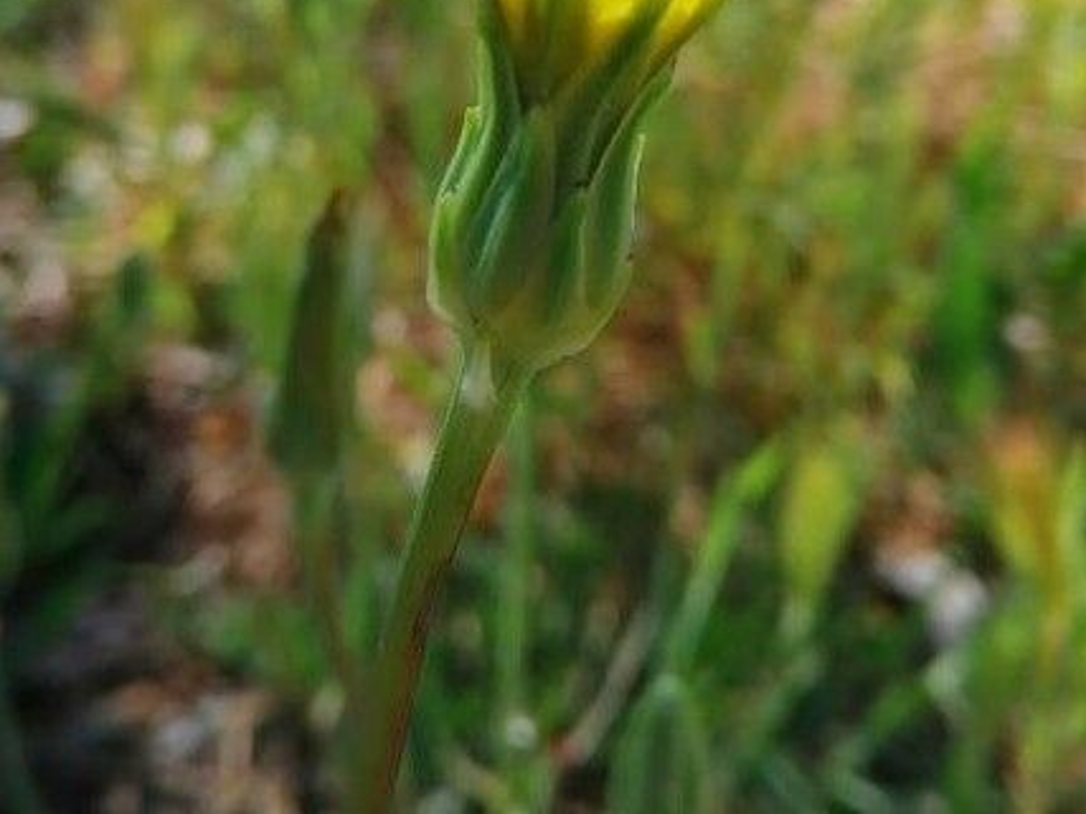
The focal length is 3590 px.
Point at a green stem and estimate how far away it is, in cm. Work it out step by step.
Pixel: (427, 574)
Endpoints: (356, 812), (488, 361)
Span in pixels = sqrt((488 - 356)^2 + (812 - 361)^2) = 470 px
True span ≈ 2.1 cm
Distance from the camera = focal length * true span / span in pixels = 3590 * 2.1 / 470 = 16.0 cm
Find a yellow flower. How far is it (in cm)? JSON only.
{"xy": [572, 44], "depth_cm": 15.0}
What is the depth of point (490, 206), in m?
0.16
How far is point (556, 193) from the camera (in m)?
0.15
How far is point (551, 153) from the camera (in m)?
0.15
